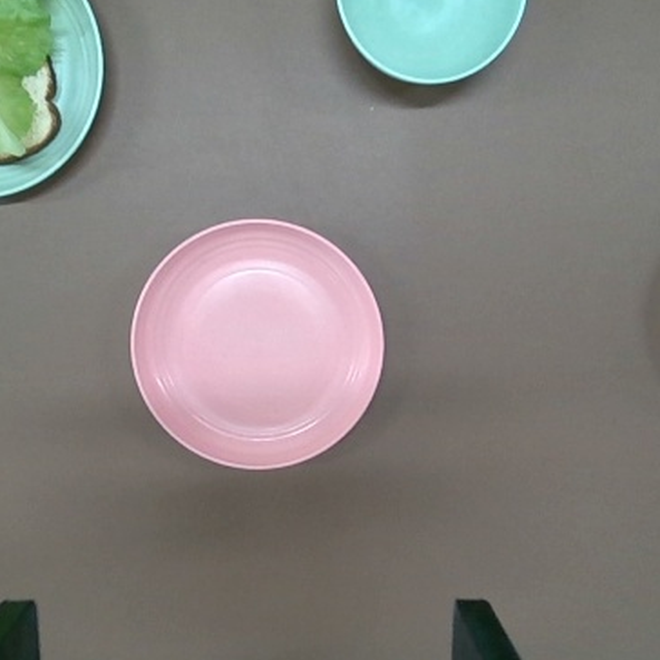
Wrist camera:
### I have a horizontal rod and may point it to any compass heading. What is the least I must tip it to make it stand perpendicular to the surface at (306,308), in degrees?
around 88°

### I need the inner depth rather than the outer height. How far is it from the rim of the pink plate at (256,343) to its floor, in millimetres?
around 21 millimeters

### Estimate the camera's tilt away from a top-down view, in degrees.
around 7°

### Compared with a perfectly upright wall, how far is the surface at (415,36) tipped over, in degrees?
around 82°

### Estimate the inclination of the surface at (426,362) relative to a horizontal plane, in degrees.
around 0°

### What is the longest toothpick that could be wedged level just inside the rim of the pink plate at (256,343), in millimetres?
around 185 millimeters

